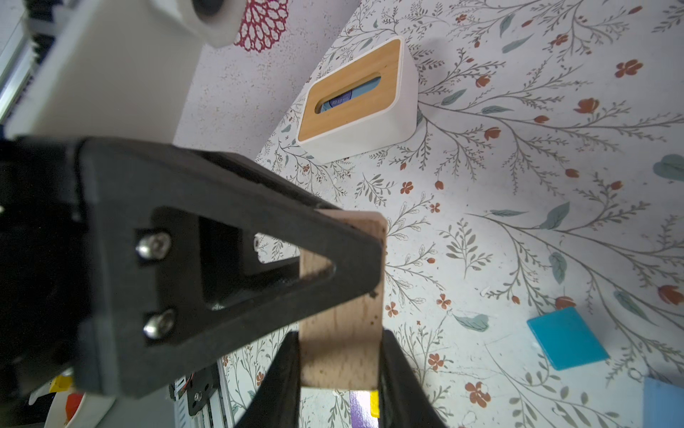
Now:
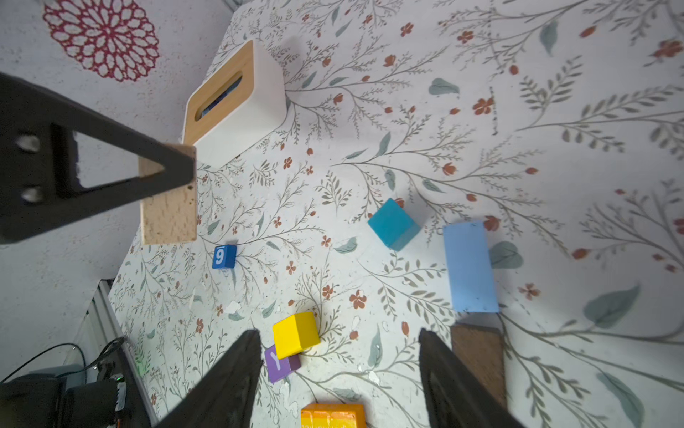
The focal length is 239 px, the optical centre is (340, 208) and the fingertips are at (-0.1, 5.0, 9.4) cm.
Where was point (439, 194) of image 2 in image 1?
[644, 323]
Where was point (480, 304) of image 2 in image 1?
out of view
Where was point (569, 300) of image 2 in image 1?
out of view
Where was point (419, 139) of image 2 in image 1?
[621, 231]
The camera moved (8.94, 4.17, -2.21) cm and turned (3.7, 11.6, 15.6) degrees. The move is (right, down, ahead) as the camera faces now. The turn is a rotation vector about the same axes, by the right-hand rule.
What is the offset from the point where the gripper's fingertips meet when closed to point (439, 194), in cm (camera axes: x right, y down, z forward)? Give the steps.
Match in image 1: (644, 323)
Lens distortion: small
Without the rotation = (644, 323) rotated by (-3.7, -11.6, -15.6) degrees = (563, 251)
Shift in x = 563 − 439 = 124 px
Pixels from centre = 563 − 340 = 223 px
Depth = (focal length × move right − pixels from centre × move ahead) / shift = (239 × 8.94 − 223 × (-2.21)) / 124 = (2136.66 − (-492.83)) / 124 = 2629.49 / 124 = 21.2 cm
Right of the camera = (x − centre x) × depth / focal length = (439 − 340) × 21.2 / 239 = 8.8 cm
Down from the camera = (y − centre y) × depth / focal length = (194 − 208) × 21.2 / 239 = -1.2 cm
Offset = (right, down, depth) − fingertips = (8.8, -1.2, 21.2) − (-0.1, 5.0, 9.4) = (8.9, -6.2, 11.8) cm
Between the fingers? no
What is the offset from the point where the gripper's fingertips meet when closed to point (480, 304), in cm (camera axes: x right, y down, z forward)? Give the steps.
Match in image 1: out of view, so can't triangulate
Depth by eye ≈ 16.6 cm
Right of the camera ≈ 9.7 cm
Down from the camera ≈ 6.3 cm
Offset = (right, down, depth) − fingertips = (9.7, 6.3, 16.6) − (-0.1, 5.0, 9.4) = (9.8, 1.3, 7.2) cm
Between the fingers? no
